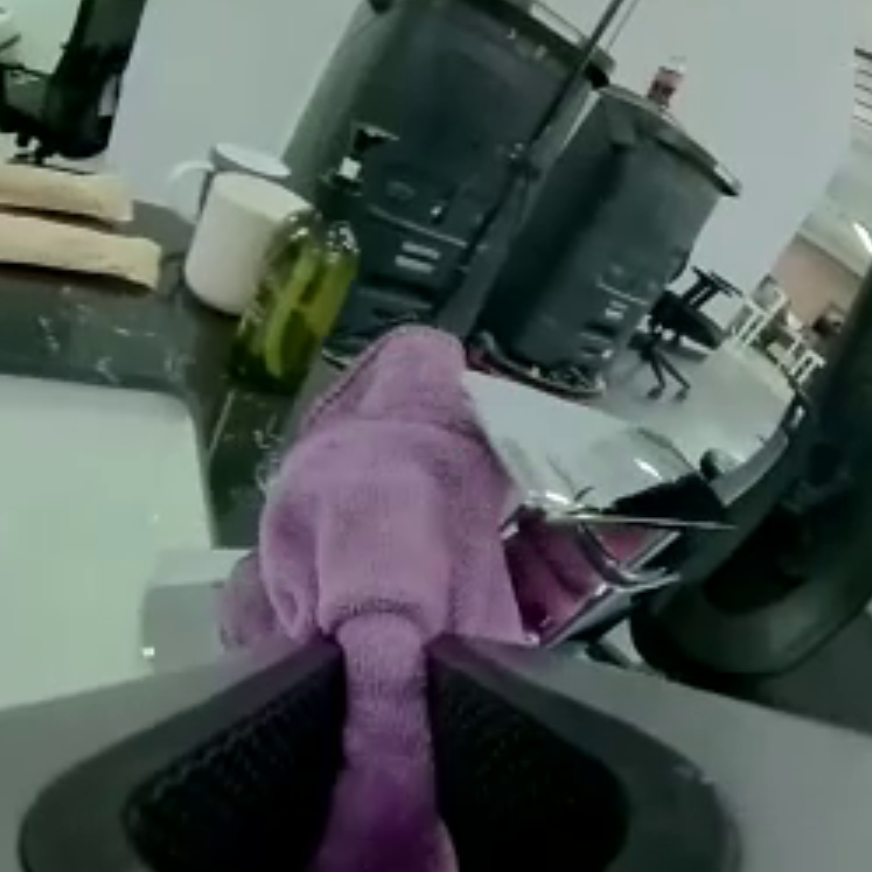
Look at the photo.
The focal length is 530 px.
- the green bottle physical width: 56 mm
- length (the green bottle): 161 mm
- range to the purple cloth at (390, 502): 116 mm
